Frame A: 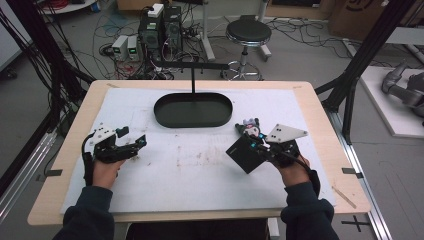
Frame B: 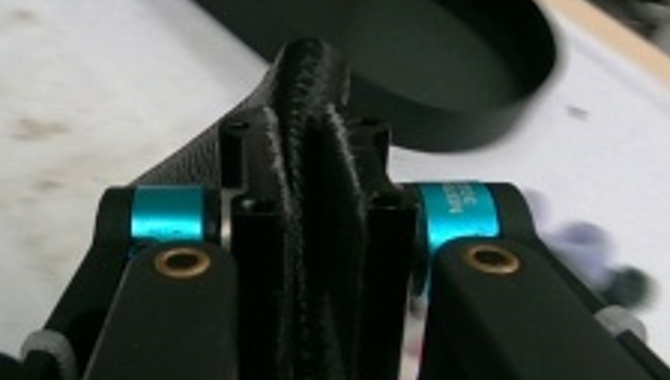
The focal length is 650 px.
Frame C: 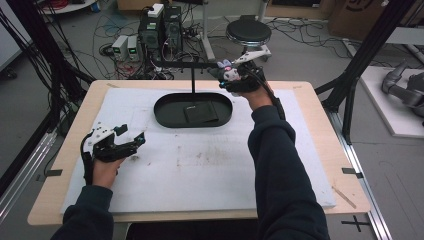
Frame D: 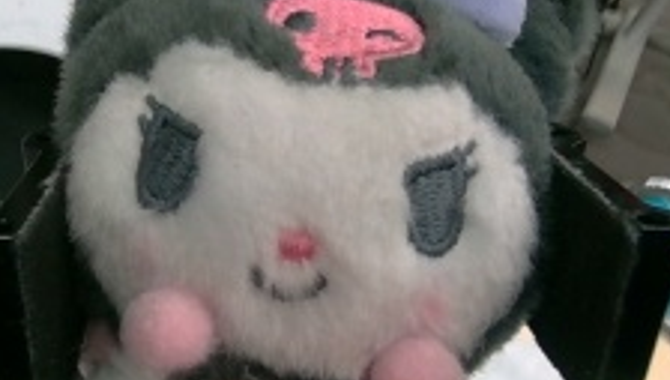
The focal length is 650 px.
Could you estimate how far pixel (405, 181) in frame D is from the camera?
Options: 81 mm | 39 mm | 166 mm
81 mm
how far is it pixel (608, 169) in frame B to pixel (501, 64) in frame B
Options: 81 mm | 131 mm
81 mm
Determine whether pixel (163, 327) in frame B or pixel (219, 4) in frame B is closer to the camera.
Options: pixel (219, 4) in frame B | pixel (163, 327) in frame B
pixel (163, 327) in frame B
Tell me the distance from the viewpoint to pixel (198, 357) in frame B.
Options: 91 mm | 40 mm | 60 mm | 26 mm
60 mm
